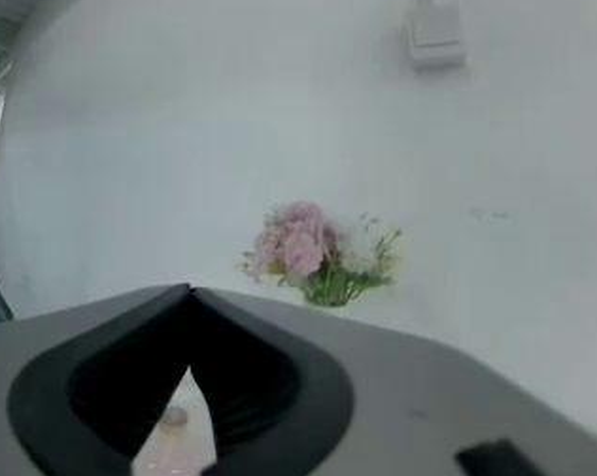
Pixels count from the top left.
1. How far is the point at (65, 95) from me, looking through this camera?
About 917 mm from the camera.
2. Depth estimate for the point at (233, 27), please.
About 550 mm from the camera.
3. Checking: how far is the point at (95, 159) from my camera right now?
About 818 mm.
